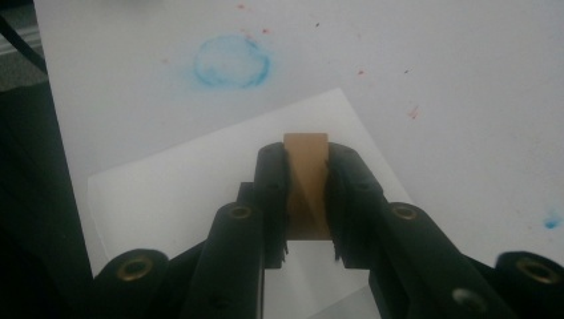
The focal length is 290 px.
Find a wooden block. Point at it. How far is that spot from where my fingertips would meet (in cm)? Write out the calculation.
Where the fingertips would meet: at (304, 176), depth ≈ 11.2 cm
Wooden block: at (306, 146), depth ≈ 9.7 cm
Forward = object depth - fingertip depth = 9.7 - 11.2 = -1.5 cm
Right of the fingertips ≈ 0.0 cm
Down from the fingertips ≈ -1.1 cm
Distance = √(forward² + right² + down²) = √((-1.5)² + 0.0² + (-1.1)²) = 1.9 cm
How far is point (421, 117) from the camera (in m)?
0.18
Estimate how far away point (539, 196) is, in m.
0.17
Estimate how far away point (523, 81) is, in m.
0.20
